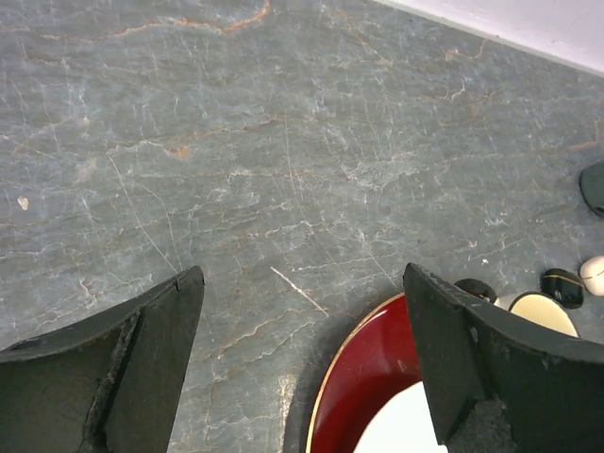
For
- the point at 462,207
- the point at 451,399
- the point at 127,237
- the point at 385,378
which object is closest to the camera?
the point at 451,399

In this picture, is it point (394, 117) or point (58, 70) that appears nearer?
point (58, 70)

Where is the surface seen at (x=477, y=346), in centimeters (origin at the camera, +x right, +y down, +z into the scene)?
(4.0, 2.8, 8.6)

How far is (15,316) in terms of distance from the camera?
0.258m

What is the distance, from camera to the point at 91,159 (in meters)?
0.307

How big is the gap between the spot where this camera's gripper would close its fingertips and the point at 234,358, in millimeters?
185

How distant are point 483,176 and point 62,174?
45.5 centimetres

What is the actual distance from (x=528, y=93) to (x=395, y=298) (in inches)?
16.82

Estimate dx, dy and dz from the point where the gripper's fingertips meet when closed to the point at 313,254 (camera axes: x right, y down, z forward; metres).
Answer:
(0.008, 0.007, 0.204)

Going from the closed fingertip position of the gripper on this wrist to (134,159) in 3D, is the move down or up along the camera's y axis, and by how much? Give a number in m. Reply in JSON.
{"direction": "up", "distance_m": 0.078}

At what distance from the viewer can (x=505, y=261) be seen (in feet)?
1.436

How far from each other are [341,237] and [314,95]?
0.163 m

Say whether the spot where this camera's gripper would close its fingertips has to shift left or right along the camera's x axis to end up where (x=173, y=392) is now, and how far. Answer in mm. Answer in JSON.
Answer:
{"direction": "left", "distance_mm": 41}

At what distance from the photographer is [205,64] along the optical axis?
37.1 centimetres

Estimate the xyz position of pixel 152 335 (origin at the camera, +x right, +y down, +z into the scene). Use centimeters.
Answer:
(-4.3, 3.0, 10.2)

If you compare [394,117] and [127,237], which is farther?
[394,117]

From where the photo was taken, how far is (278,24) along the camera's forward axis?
0.421 metres

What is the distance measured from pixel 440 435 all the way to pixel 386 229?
292mm

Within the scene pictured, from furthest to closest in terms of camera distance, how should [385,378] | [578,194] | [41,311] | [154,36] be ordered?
[578,194], [154,36], [385,378], [41,311]

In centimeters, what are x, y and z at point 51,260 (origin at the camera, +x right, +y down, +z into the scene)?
(-19.3, 2.4, 27.6)

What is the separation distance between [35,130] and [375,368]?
0.353m

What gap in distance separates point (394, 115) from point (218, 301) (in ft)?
0.973

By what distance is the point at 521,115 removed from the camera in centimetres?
53.3

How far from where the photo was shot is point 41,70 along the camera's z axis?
313 mm

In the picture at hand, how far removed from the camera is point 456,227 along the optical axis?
42.5 centimetres

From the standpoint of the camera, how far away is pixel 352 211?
38.2 centimetres

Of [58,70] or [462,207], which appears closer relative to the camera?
[58,70]
